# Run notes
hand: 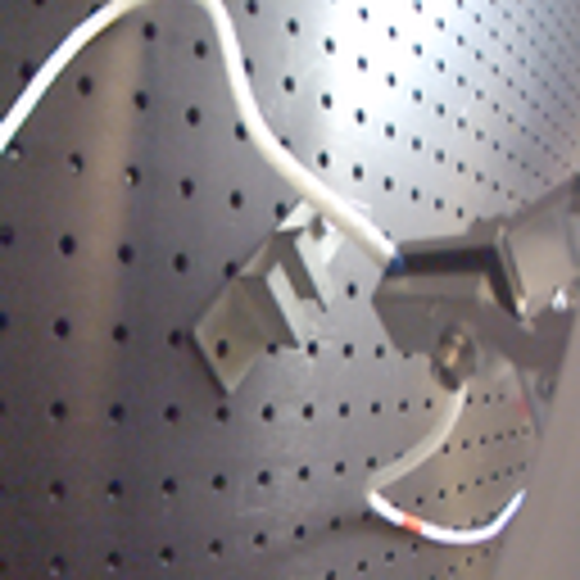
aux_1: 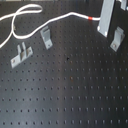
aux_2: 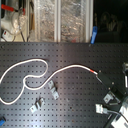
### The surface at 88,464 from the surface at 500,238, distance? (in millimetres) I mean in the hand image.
163 mm

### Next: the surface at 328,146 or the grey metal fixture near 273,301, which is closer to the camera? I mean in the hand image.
the grey metal fixture near 273,301

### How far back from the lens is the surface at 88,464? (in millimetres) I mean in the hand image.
178 mm

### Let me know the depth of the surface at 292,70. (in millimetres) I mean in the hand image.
233 mm

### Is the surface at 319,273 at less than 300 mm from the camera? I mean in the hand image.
yes

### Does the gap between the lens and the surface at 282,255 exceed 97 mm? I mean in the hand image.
yes

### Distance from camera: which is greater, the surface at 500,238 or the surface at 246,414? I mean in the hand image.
the surface at 246,414

